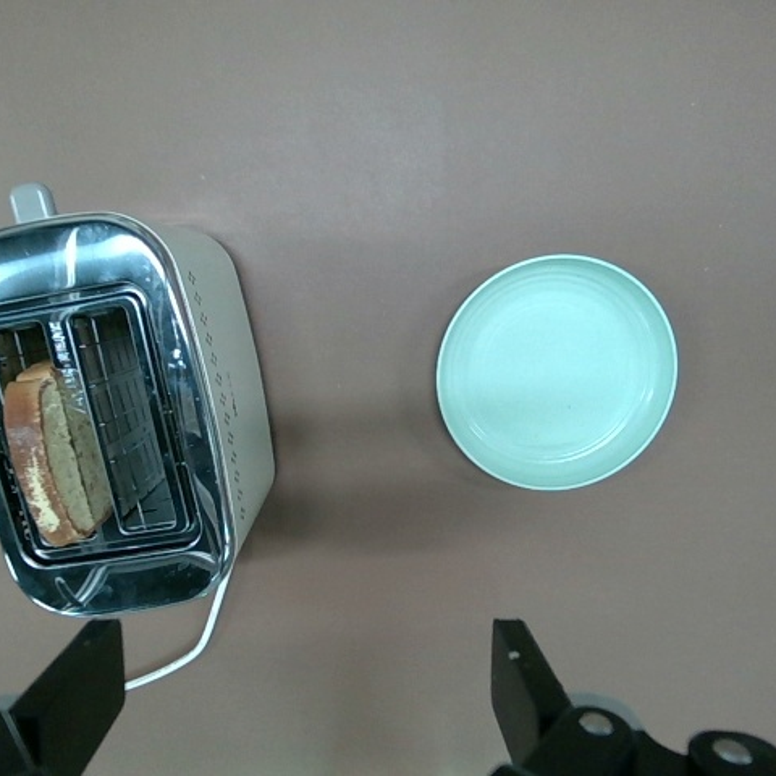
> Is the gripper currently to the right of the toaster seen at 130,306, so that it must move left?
Yes
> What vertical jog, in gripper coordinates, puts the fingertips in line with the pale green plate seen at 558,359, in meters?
You'd move 0.060m up.
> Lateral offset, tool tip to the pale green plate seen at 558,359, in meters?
0.188m to the right, more or less.
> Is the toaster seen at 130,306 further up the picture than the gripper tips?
Yes.
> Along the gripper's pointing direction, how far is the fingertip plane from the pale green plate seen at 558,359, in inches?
14.8in from the fingertips.
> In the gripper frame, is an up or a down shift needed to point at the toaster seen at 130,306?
Move up.
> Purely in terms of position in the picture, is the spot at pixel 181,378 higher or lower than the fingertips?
In the picture, the spot at pixel 181,378 appears higher than the fingertips.
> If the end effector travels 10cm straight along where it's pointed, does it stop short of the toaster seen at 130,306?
Yes
